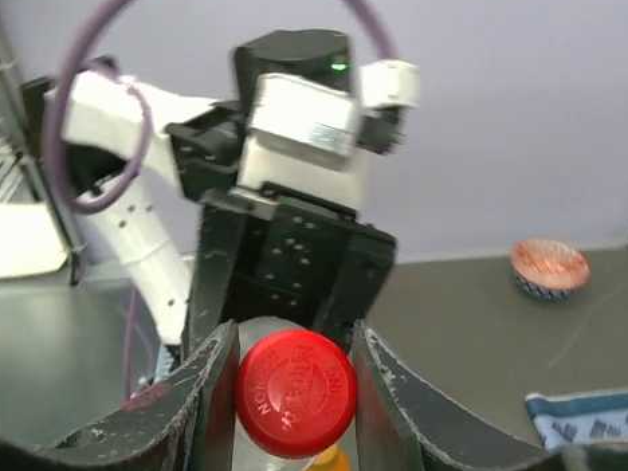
Q1. Figure out whether the red cap at pixel (295, 393) or the spot at (548, 361) is nearer the camera.
A1. the red cap at pixel (295, 393)

Q2. Figure out whether the spot at (291, 411) or the spot at (475, 239) is nearer the camera.
A2. the spot at (291, 411)

Q3. Figure out whether the spot at (8, 215) or the spot at (175, 328) is nearer the camera.
A3. the spot at (175, 328)

